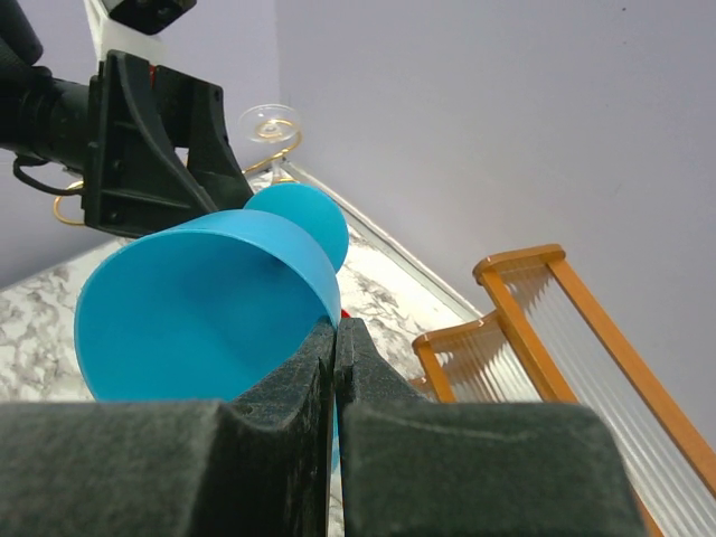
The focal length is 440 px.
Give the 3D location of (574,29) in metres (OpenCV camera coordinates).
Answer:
(0.232, -0.261, 0.472)

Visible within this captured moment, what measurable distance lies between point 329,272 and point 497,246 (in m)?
0.59

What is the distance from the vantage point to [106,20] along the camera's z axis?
245 mm

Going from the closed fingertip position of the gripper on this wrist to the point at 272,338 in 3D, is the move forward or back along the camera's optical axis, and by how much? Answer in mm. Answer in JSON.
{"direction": "forward", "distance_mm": 43}

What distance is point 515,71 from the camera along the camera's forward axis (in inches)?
21.30

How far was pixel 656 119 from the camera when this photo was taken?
45.5 centimetres

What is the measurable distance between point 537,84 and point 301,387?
0.56 metres

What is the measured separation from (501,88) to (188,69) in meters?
0.53

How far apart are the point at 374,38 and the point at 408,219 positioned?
12.29 inches

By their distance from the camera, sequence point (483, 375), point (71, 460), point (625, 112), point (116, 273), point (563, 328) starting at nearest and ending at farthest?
point (71, 460)
point (116, 273)
point (563, 328)
point (625, 112)
point (483, 375)

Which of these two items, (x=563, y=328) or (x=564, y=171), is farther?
(x=564, y=171)

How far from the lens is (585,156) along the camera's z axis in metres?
0.53

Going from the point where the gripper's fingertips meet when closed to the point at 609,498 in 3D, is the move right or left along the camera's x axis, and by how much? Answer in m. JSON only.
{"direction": "right", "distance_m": 0.024}

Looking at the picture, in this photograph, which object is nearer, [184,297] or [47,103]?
[184,297]

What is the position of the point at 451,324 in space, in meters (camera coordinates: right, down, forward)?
(0.159, 0.095, 0.769)

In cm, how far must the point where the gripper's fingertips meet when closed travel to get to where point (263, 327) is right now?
5.6

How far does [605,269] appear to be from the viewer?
0.58 meters

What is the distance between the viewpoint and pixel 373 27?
2.188 feet

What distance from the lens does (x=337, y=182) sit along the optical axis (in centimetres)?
94.1

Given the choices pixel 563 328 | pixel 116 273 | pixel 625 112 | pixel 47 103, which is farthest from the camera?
pixel 625 112

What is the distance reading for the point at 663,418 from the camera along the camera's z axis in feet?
1.21

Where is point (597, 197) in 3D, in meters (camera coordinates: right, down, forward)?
(0.295, -0.091, 0.541)

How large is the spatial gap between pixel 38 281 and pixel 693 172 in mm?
937

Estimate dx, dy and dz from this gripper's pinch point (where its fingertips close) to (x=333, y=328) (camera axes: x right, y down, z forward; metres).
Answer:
(-0.001, -0.001, -0.019)

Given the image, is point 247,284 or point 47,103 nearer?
point 247,284

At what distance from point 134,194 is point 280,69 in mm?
727

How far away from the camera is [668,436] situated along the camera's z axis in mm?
368
